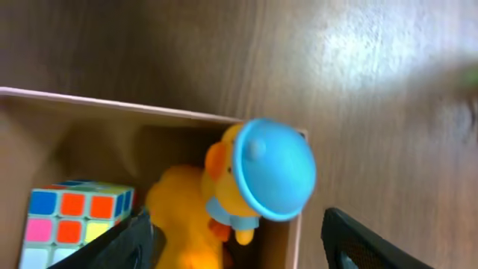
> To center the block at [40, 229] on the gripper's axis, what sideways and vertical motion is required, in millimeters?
left 137 mm; down 60 mm
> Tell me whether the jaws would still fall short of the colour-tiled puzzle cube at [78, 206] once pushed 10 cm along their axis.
no
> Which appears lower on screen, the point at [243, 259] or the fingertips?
the point at [243, 259]
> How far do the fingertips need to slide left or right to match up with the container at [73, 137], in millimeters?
left 153 mm
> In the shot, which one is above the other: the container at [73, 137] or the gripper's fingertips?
the container at [73, 137]
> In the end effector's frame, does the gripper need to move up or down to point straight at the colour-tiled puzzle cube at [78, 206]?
down
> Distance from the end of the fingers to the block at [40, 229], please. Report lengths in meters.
0.16 m
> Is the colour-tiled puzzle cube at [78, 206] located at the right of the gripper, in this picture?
no
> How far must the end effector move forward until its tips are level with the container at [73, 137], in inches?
5 in
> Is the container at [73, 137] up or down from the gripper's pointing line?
down
